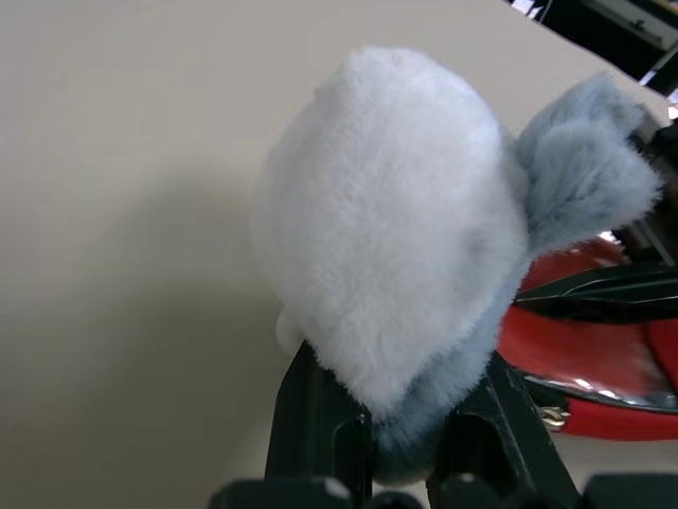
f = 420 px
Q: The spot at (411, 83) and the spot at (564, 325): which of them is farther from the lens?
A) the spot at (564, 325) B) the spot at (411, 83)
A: A
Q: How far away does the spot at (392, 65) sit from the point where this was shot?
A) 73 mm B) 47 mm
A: A
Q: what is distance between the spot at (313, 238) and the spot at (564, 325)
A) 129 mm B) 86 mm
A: A
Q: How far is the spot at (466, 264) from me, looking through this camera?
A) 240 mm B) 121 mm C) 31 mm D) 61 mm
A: D
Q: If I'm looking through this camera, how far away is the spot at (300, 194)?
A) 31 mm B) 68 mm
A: B
